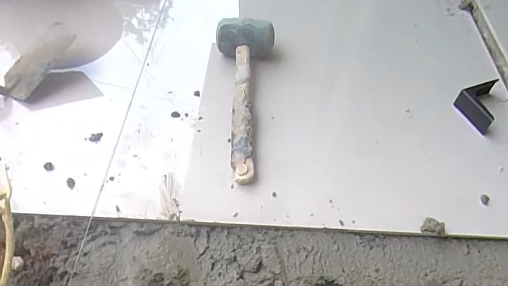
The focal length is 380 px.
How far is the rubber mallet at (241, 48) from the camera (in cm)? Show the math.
Edges: (244, 18), (244, 184)
Actual span ≈ 24.5 cm
Span in pixels = 184 − 18 = 166 px
Depth = focal length × actual span ÷ span in pixels = 380 × 24.5 ÷ 166 = 56.1 cm
